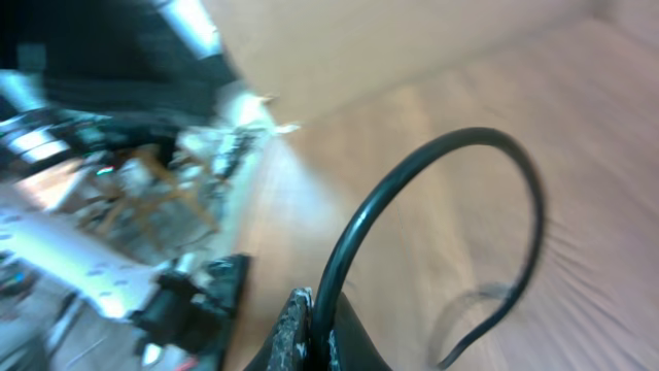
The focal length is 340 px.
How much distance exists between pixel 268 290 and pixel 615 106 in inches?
24.34

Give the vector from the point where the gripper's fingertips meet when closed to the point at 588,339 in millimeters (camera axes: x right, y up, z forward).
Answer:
(262, -121, 236)

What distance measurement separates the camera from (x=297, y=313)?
76 mm

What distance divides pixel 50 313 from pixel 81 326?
323 millimetres

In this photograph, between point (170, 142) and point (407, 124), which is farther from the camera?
point (170, 142)

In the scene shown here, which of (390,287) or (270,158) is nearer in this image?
(390,287)

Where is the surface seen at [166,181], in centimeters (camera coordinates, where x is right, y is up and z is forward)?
(-96.8, 1.0, 201.1)

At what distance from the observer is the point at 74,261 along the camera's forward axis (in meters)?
0.34

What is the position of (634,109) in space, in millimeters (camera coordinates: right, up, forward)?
(458, 110, 491)

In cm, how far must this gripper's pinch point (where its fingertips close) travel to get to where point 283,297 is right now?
46.2

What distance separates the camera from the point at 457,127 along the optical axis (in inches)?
24.87

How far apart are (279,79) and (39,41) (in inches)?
29.03

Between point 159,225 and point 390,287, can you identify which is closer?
point 390,287

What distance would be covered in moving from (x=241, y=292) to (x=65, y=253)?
279 mm

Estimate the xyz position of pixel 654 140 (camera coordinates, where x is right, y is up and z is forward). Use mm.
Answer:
(441, 58, 446)

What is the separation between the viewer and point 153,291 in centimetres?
40.0

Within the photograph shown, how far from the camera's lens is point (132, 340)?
74.14 inches

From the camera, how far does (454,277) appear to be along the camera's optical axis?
43.3 centimetres

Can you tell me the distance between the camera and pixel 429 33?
741mm

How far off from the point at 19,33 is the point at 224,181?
2.63 meters

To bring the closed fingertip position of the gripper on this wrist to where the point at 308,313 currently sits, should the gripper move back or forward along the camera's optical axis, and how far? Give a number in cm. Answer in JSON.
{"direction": "back", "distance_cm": 1.7}

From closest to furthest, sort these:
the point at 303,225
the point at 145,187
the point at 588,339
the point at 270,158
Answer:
the point at 588,339
the point at 303,225
the point at 270,158
the point at 145,187

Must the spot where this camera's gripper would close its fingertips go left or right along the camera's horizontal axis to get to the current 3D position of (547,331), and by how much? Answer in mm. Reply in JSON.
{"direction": "right", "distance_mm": 233}

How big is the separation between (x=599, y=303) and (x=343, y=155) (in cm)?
49.0

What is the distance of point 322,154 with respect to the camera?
76.3cm

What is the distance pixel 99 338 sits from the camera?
6.631ft

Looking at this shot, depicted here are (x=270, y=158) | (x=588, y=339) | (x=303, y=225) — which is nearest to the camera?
(x=588, y=339)
